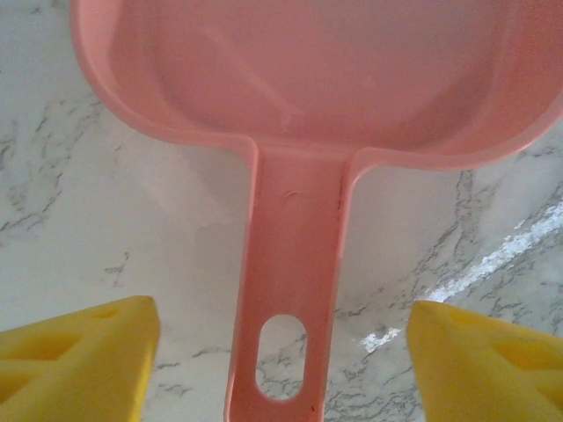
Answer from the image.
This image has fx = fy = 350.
Estimate depth: the spot at pixel column 131, row 253. Use inches. Answer: 5.1
Tell me which of the spot at pixel column 236, row 61 and the spot at pixel column 247, row 141 is more distant from the lens. Answer: spot at pixel column 236, row 61
Depth of the spot at pixel column 124, row 138 from the viewer, in inches? Answer: 5.0
